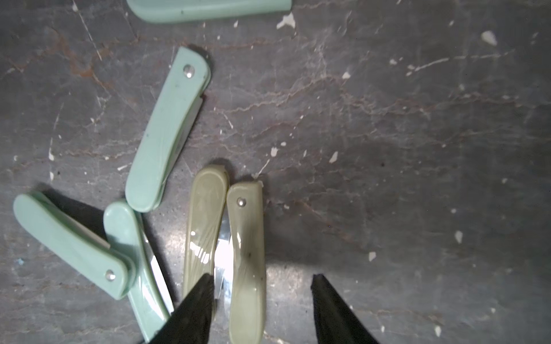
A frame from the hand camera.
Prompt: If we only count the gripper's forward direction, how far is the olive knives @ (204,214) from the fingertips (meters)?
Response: 0.032

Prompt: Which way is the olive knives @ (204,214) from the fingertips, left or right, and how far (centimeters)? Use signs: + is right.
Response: -3.8

